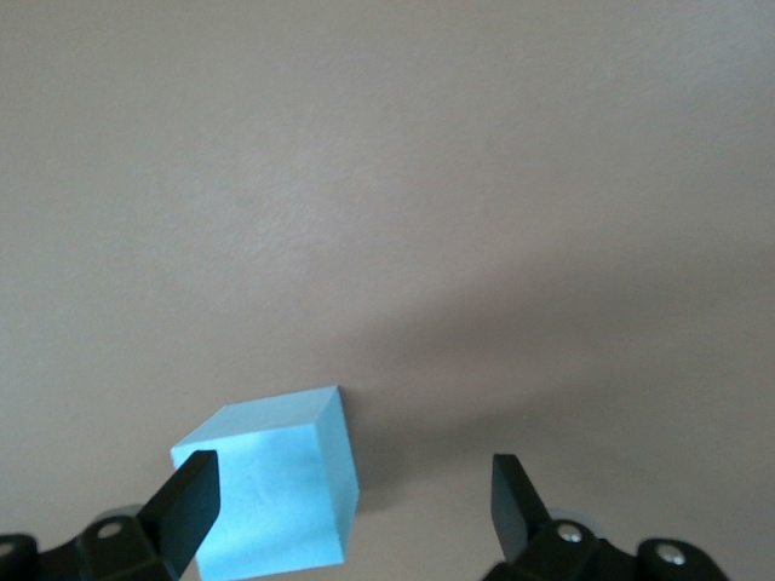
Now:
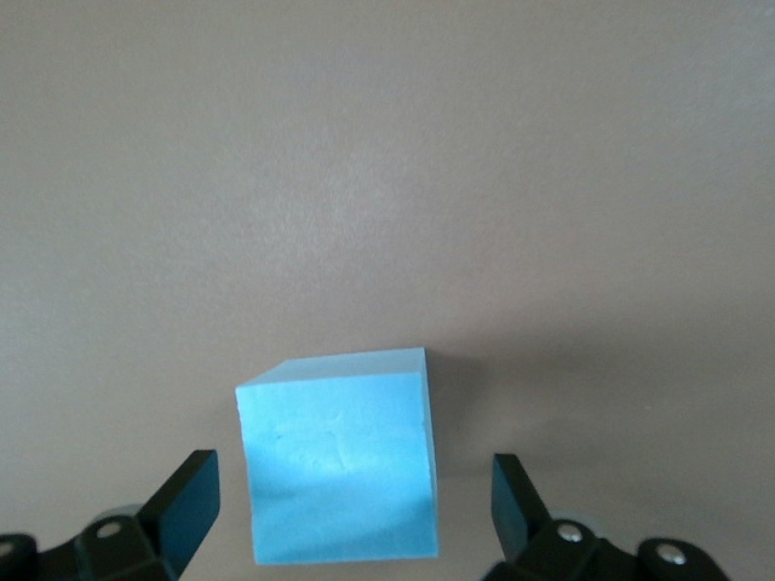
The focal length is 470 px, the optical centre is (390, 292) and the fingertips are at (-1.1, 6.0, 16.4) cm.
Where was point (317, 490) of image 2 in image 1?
[244, 522]
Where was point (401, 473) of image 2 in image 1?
[308, 502]
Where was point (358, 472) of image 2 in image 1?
[274, 504]
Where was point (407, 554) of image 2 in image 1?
[319, 563]
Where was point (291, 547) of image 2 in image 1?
[228, 571]
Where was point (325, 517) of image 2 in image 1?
[252, 541]
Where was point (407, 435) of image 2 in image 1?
[310, 473]
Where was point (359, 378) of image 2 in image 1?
[268, 431]
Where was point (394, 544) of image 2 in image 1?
[308, 556]
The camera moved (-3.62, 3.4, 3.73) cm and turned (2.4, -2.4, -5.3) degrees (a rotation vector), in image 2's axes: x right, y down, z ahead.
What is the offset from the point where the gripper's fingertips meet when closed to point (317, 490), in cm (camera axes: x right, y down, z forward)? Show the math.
Match in image 1: (244, 522)
Lens distortion: small
Corrected for the turn = (244, 522) rotated by (-2.4, 2.4, 5.3) degrees = (241, 530)
Shift in x = 241 - 317 = -76 px
Pixels from centre = 241 - 390 = -149 px
Depth = (focal length × move right - pixels from centre × move ahead) / shift = (470 × (-3.62) - (-149) × 3.73) / (-76) = (-1701.4 - (-555.77)) / (-76) = -1145.63 / (-76) = 15.1 cm
Right of the camera = (x - centre x) × depth / focal length = (317 - 390) × 15.1 / 470 = -2.3 cm
Down from the camera = (y - centre y) × depth / focal length = (490 - 292) × 15.1 / 470 = 6.4 cm
From the fingertips = (right, down, depth) - fingertips = (-2.3, 6.4, 15.1) - (-1.1, 6.0, 16.4) = (-1.2, 0.4, -1.3) cm
If I closed now, would that point be between the fingertips? yes
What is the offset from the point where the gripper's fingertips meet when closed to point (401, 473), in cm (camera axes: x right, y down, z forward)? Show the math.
Match in image 1: (308, 502)
Lens distortion: small
Corrected for the turn = (308, 502) rotated by (-2.4, 2.4, 5.3) degrees = (307, 517)
Shift in x = 307 - 401 = -94 px
Pixels from centre = 307 - 390 = -83 px
Depth = (focal length × move right - pixels from centre × move ahead) / shift = (470 × (-3.62) - (-83) × 3.73) / (-94) = (-1701.4 - (-309.59)) / (-94) = -1391.81 / (-94) = 14.8 cm
Right of the camera = (x - centre x) × depth / focal length = (401 - 390) × 14.8 / 470 = 0.3 cm
Down from the camera = (y - centre y) × depth / focal length = (473 - 292) × 14.8 / 470 = 5.7 cm
From the fingertips = (right, down, depth) - fingertips = (0.3, 5.7, 14.8) - (-1.1, 6.0, 16.4) = (1.4, -0.3, -1.6) cm
If I closed now, would that point be between the fingertips? yes
